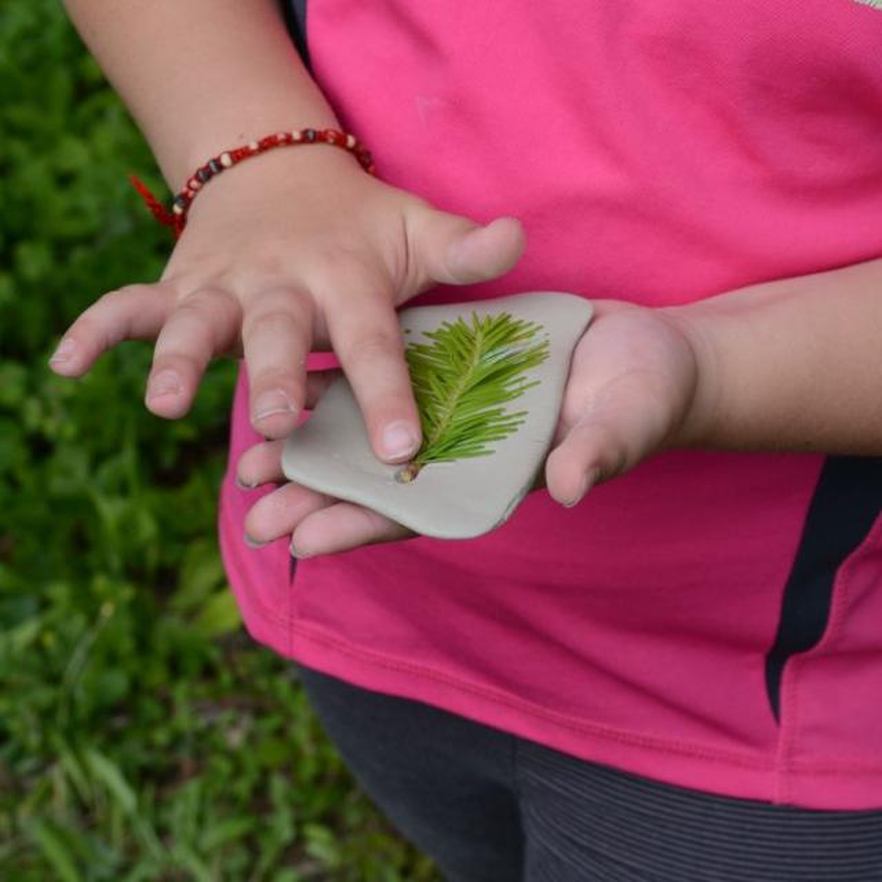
- Teleop here, how wide is the green conifer sprig @ [470, 385] so I can set the jaws? (in mm) Roughly is fine.
= 36
- Is the gray clay slab @ [459, 480] small enough across to fit a 51 millimetres opening? True or false?
= False
- Actual length of the green conifer sprig @ [470, 385], please. (in mm) Roughly is fine.
= 52
